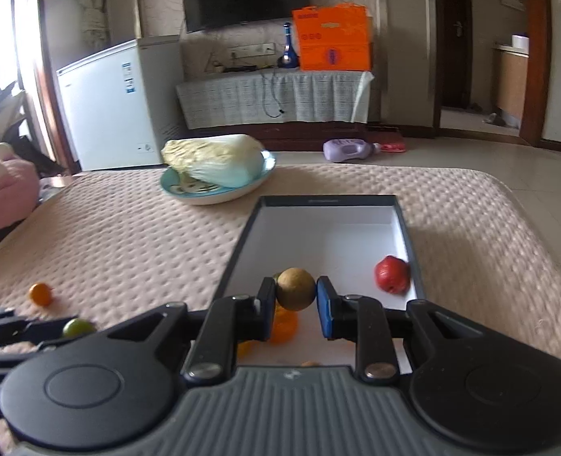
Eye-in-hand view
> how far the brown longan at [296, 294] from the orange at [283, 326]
I'd say 11.4 cm.
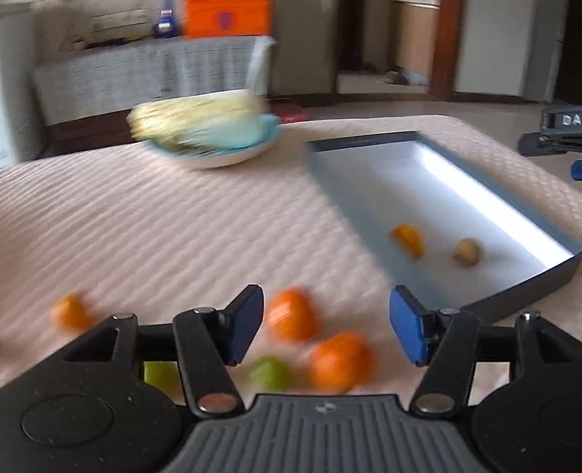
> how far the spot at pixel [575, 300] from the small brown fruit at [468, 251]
I'd say 11.8 cm.
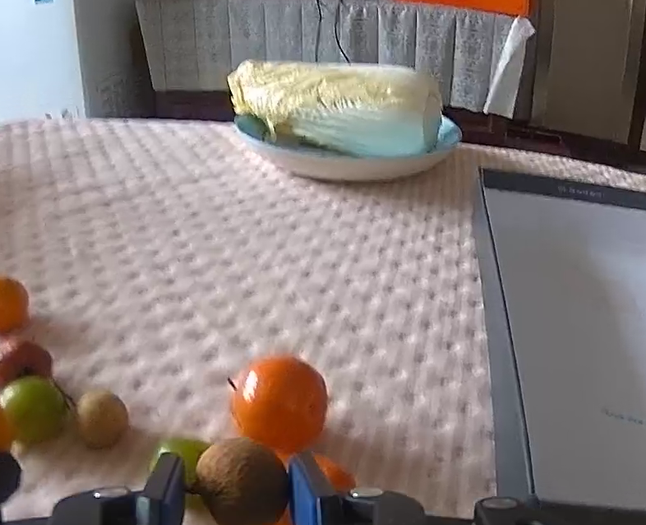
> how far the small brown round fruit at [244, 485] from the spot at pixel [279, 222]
I'd say 31.3 cm.
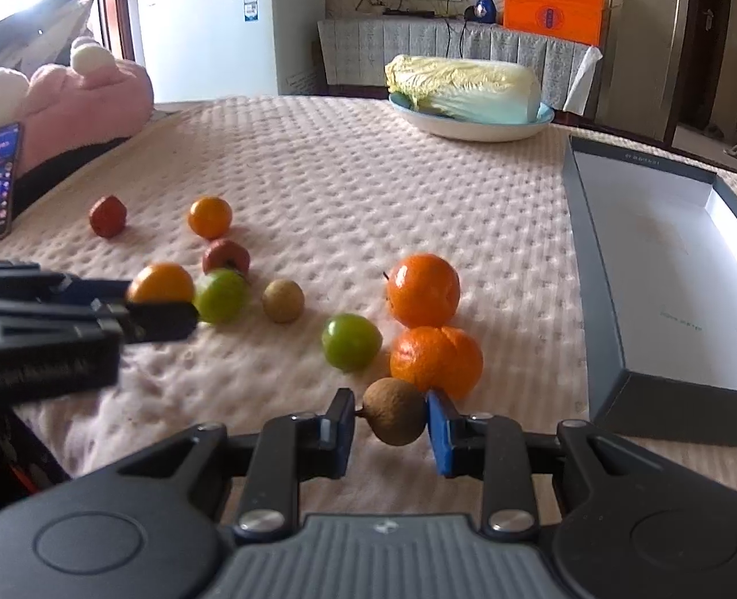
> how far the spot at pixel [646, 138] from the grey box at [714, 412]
I'd say 218.9 cm.
